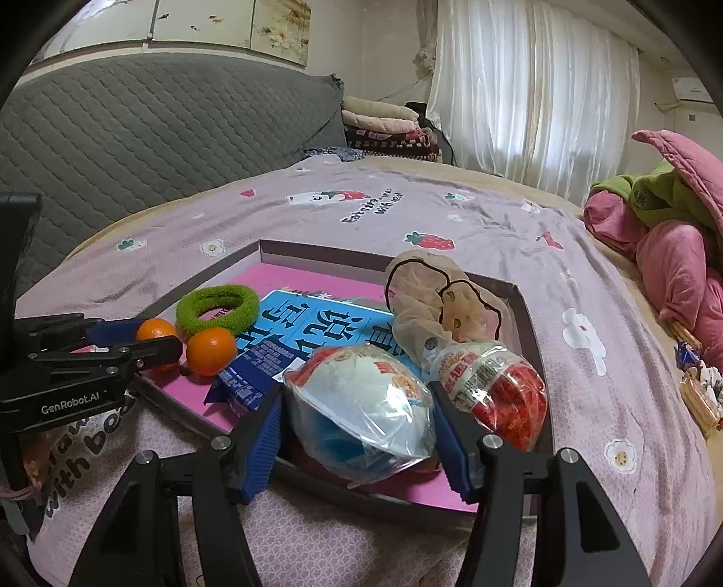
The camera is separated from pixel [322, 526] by 0.104 metres.
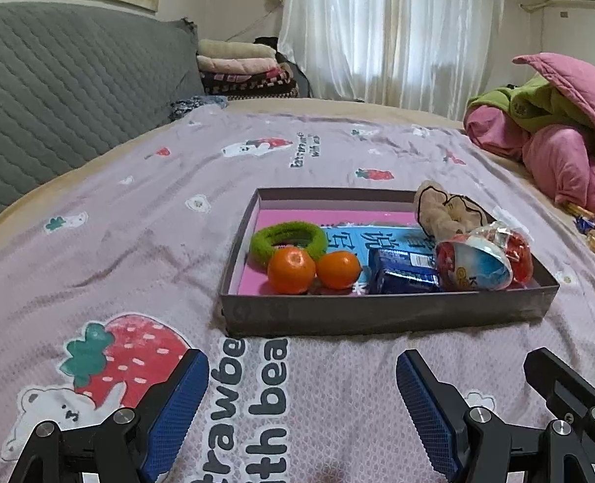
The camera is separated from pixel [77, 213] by 0.387 metres.
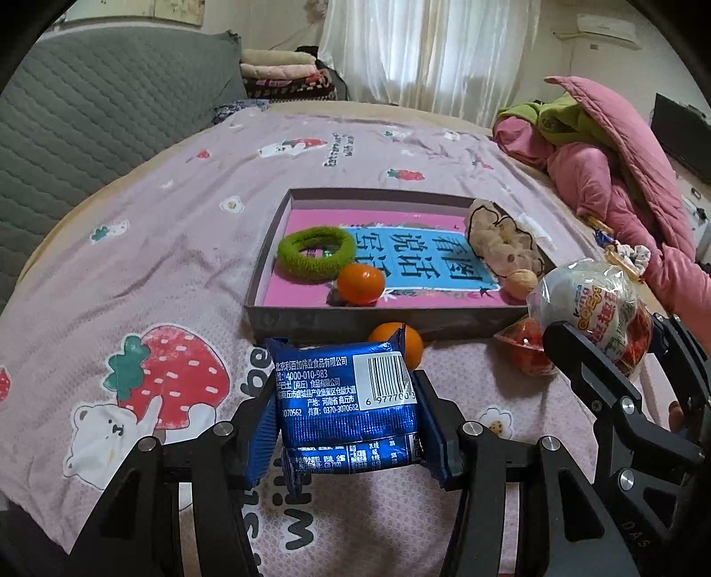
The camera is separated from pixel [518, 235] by 0.268 metres.
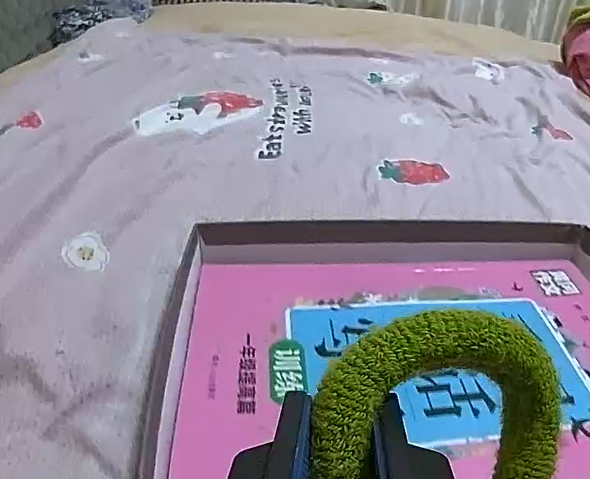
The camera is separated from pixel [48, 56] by 0.879 metres.
